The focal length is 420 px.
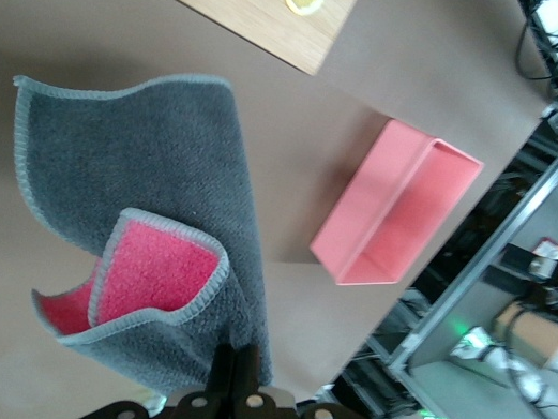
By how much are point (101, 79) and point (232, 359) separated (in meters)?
0.375

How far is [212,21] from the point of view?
460 millimetres

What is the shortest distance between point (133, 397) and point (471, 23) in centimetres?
93.8

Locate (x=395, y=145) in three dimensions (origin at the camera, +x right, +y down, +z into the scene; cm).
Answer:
(20.8, -11.5, 74.9)

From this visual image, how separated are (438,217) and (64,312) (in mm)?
839

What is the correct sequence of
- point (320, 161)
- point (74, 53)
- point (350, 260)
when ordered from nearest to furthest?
point (74, 53) < point (320, 161) < point (350, 260)

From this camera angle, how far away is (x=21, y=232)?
0.468 m

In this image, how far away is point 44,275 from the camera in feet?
1.706

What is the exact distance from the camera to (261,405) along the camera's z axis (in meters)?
0.116

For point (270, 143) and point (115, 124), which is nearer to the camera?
point (115, 124)

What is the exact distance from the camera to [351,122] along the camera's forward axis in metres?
0.703

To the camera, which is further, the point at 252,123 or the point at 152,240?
the point at 252,123

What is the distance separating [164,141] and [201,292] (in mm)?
65

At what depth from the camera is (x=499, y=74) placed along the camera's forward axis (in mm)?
901

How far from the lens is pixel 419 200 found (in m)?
0.908

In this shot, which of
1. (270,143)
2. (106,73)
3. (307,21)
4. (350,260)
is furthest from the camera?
(350,260)

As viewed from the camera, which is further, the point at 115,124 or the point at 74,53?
the point at 74,53

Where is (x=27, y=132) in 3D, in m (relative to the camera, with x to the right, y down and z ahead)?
(-0.098, -0.030, 0.157)

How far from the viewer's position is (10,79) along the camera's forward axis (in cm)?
37.6

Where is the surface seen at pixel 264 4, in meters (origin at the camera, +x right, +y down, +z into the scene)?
(-0.018, -0.237, 0.479)

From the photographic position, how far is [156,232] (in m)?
0.162

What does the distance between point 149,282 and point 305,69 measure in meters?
0.474

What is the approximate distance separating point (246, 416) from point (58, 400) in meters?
0.720
